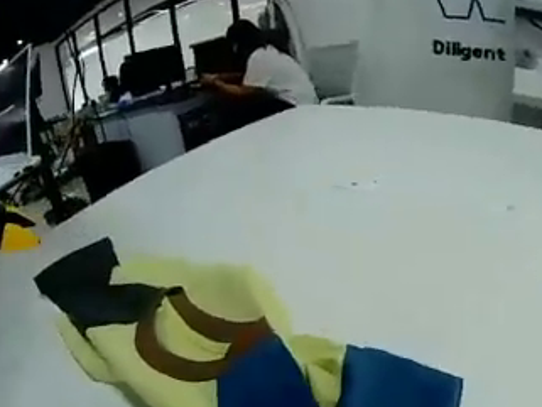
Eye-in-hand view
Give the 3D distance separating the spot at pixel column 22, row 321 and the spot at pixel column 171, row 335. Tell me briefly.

About 25.8 centimetres.

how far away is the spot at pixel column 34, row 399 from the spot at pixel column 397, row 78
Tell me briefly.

roughly 273.8 centimetres

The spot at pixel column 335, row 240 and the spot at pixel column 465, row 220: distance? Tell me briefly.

16.6 centimetres or so.

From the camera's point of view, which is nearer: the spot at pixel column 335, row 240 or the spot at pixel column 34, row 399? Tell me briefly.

the spot at pixel column 34, row 399

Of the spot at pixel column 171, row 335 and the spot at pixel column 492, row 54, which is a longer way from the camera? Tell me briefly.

The spot at pixel column 492, row 54, by depth.

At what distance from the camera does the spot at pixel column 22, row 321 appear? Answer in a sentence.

That's 35.0 centimetres.

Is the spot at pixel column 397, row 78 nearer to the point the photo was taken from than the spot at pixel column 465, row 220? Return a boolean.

False

